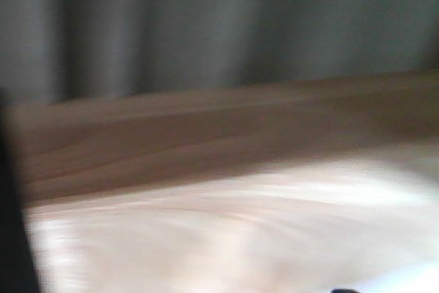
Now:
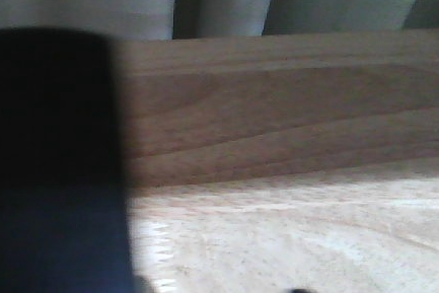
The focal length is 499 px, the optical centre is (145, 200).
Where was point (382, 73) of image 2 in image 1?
[204, 116]
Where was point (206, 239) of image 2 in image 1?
[97, 227]
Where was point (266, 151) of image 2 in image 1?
[130, 169]
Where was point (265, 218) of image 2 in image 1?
[133, 210]
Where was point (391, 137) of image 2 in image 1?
[212, 154]
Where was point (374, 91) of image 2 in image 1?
[199, 128]
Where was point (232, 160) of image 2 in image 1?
[107, 177]
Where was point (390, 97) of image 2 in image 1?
[210, 131]
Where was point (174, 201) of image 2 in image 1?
[69, 206]
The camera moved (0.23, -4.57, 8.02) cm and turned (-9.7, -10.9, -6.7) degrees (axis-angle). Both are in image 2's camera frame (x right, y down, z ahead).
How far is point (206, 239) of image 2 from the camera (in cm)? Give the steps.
Same point in image 1: (97, 227)
Lens distortion: small
With the camera's turn undone = (97, 227) rotated by (9.7, 10.9, 6.7) degrees = (194, 142)
Parallax in y = 142 - 239 = -97 px
Pixels from centre = 142 - 200 = -58 px
Depth = (focal length * move down - pixels from centre * move ahead) / parallax = (499 * (-4.57) - (-58) * 8.02) / (-97) = (-2280.43 - (-465.16)) / (-97) = -1815.27 / (-97) = 18.7 cm
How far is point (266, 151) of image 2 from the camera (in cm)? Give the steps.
Same point in image 1: (130, 169)
Lens distortion: small
With the camera's turn undone = (130, 169) rotated by (9.7, 10.9, 6.7) degrees = (235, 85)
Parallax in y = 85 - 151 = -66 px
Pixels from centre = 85 - 200 = -115 px
Depth = (focal length * move down - pixels from centre * move ahead) / parallax = (499 * (-4.57) - (-115) * 8.02) / (-66) = (-2280.43 - (-922.3)) / (-66) = -1358.13 / (-66) = 20.6 cm
